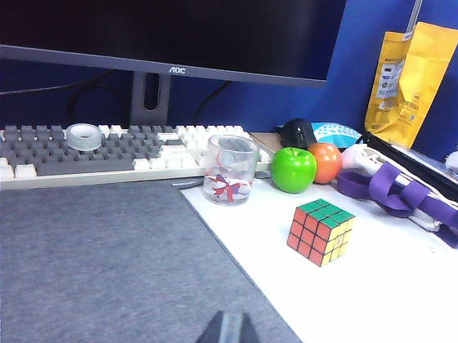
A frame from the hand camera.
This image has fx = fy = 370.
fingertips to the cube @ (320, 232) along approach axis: 29.0 centimeters
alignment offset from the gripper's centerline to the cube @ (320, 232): Right 6.8 centimeters, down 20.3 centimeters
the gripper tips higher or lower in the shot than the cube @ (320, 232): Lower
